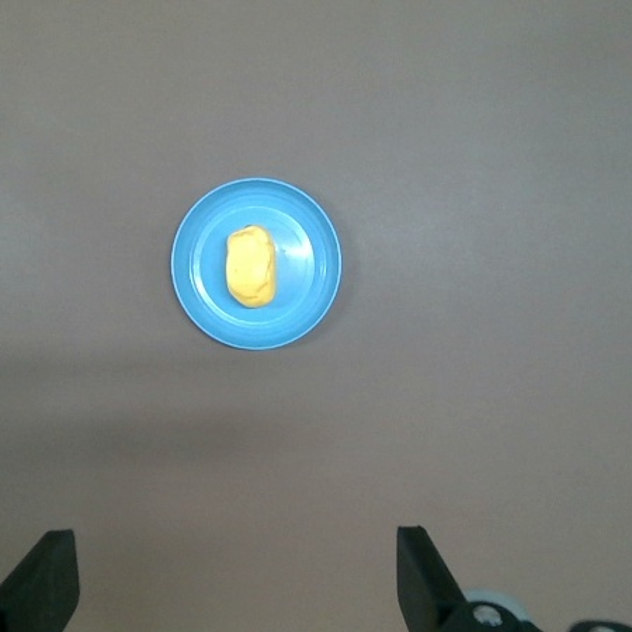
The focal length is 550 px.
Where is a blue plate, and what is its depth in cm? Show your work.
Pixel: (274, 204)
Edges: (256, 179), (256, 349)
Apparent span = 349 - 179 = 170 px
Real span ≈ 19.7 cm
Distance from the camera = focal length · real span / apparent span = 550 · 19.7 / 170 = 63.7 cm
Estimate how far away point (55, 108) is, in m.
0.642
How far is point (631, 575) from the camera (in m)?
0.671
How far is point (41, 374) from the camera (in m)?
0.679
